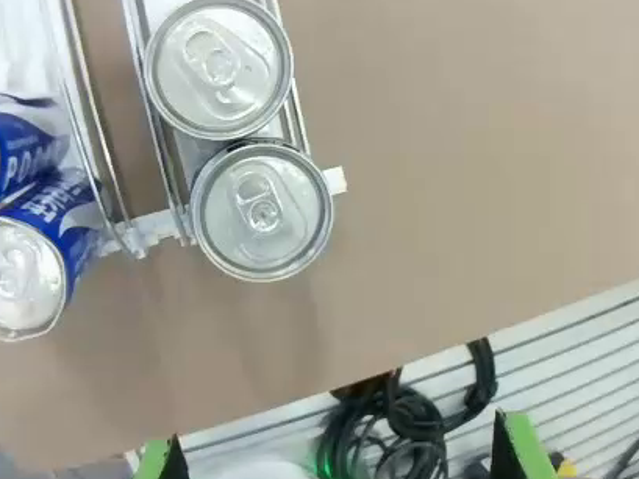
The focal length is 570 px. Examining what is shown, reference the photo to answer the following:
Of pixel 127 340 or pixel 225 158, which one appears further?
pixel 127 340

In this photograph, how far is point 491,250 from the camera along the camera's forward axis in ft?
1.327

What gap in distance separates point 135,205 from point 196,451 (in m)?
0.315

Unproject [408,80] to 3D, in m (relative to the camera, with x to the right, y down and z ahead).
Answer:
(0.058, -0.105, 0.361)

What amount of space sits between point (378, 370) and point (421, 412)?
18.9 centimetres

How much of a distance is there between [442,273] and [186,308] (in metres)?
0.181

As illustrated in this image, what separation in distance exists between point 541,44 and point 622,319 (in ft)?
1.316

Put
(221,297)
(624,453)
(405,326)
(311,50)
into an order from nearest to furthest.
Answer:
1. (311,50)
2. (221,297)
3. (405,326)
4. (624,453)

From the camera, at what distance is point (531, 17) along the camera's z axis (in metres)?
0.366

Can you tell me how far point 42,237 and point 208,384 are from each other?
211 millimetres

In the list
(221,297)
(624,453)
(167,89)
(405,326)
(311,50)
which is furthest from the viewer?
(624,453)

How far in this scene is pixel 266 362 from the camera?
392 mm

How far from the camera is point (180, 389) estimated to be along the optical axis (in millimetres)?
384

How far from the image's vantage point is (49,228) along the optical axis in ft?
0.702

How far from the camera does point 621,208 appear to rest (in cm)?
42.0

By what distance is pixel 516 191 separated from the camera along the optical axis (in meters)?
0.397

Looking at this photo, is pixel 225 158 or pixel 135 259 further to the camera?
pixel 135 259

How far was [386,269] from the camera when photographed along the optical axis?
0.392m

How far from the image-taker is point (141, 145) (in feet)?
1.105

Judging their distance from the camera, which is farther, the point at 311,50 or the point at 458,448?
the point at 458,448

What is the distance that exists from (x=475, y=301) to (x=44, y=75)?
1.104 ft

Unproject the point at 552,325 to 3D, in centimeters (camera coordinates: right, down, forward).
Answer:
(26.2, 9.5, 59.7)

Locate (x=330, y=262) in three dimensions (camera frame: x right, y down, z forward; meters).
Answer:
(0.007, 0.016, 0.383)
